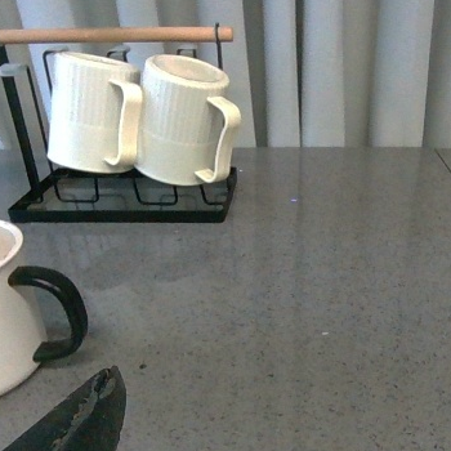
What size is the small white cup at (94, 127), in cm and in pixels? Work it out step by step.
True size ≈ 10.2 cm
Edges: (91, 171), (99, 57)
Size in the image = sqrt((99 - 91)^2 + (171 - 57)^2) = 114 px
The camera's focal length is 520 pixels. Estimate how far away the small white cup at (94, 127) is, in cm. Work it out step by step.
Distance from the camera = focal length * true size / size in the image = 520 * 10.2 / 114 = 46.5 cm
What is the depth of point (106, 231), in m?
0.515
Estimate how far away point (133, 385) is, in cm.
32.2
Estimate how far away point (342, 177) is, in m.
0.643
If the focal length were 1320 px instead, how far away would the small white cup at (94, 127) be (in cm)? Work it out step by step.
Distance from the camera = focal length * true size / size in the image = 1320 * 10.2 / 114 = 118.1 cm
